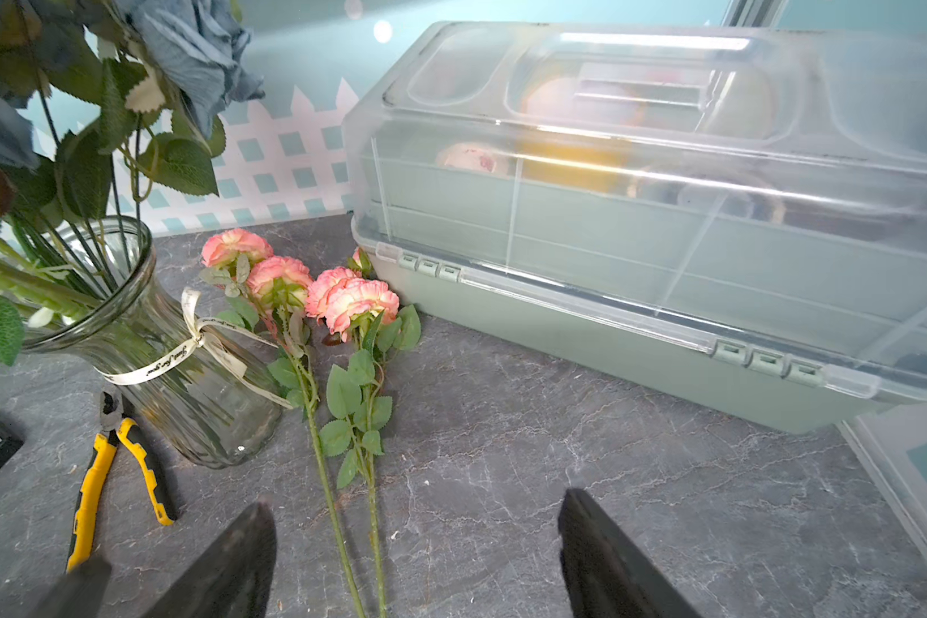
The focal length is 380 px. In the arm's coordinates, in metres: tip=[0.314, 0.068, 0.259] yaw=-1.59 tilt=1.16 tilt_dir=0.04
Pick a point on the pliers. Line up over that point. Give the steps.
Pliers: pixel (122, 430)
Where the gripper would land: (456, 614)
Error right in the picture ≈ -0.334 m
Error up in the picture ≈ 0.142 m
Picture right, in the arm's axes = (cos(yaw), sin(yaw)) = (cos(-1.59), sin(-1.59)) = (-0.019, -1.000)
Picture up, in the arm's axes = (-sin(yaw), cos(yaw)) = (1.000, -0.019)
Move = error right · picture right + error up · picture up = -0.334 · (-0.019, -1.000) + 0.142 · (1.000, -0.019) = (0.148, 0.331) m
New position = tip + move = (0.314, 0.068) + (0.148, 0.331) = (0.462, 0.399) m
Length of the move = √(0.148² + 0.331²) = 0.363 m
Lined up before moving (within 0.02 m)? 0.363 ≥ 0.02, so no
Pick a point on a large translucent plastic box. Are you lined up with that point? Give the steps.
Large translucent plastic box: pixel (703, 189)
Where the gripper would land: (456, 614)
Error right in the picture ≈ 0.162 m
Error up in the picture ≈ 0.170 m
Picture right, in the arm's axes = (cos(yaw), sin(yaw)) = (cos(-1.59), sin(-1.59)) = (-0.019, -1.000)
Picture up, in the arm's axes = (-sin(yaw), cos(yaw)) = (1.000, -0.019)
Move = error right · picture right + error up · picture up = 0.162 · (-0.019, -1.000) + 0.170 · (1.000, -0.019) = (0.167, -0.165) m
New position = tip + move = (0.314, 0.068) + (0.167, -0.165) = (0.481, -0.097) m
Length of the move = √(0.167² + (-0.165)²) = 0.235 m
Lined up (within 0.02 m)? 0.235 ≥ 0.02, so no
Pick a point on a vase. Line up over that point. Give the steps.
Vase: pixel (217, 420)
Where the gripper would land: (456, 614)
Error right in the picture ≈ -0.187 m
Error up in the picture ≈ 0.117 m
Picture right, in the arm's axes = (cos(yaw), sin(yaw)) = (cos(-1.59), sin(-1.59)) = (-0.019, -1.000)
Picture up, in the arm's axes = (-sin(yaw), cos(yaw)) = (1.000, -0.019)
Move = error right · picture right + error up · picture up = -0.187 · (-0.019, -1.000) + 0.117 · (1.000, -0.019) = (0.121, 0.185) m
New position = tip + move = (0.314, 0.068) + (0.121, 0.185) = (0.435, 0.253) m
Length of the move = √(0.121² + 0.185²) = 0.221 m
Lined up before moving (within 0.02 m)? 0.221 ≥ 0.02, so no
